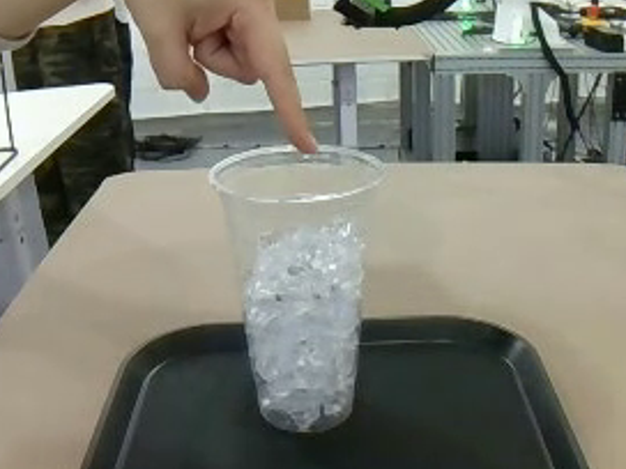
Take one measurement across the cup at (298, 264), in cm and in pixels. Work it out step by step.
Real span ≈ 15.7 cm
Opposite edges: (298, 152), (298, 431)
Span in pixels = 431 - 152 = 279 px
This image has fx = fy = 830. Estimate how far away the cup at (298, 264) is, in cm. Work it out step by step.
Depth = focal length · real span / span in pixels = 830 · 15.7 / 279 = 46.7 cm
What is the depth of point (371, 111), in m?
4.003
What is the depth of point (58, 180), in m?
2.125
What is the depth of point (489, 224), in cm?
74.3
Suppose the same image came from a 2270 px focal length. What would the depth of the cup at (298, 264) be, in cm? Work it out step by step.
Depth = focal length · real span / span in pixels = 2270 · 15.7 / 279 = 127.7 cm
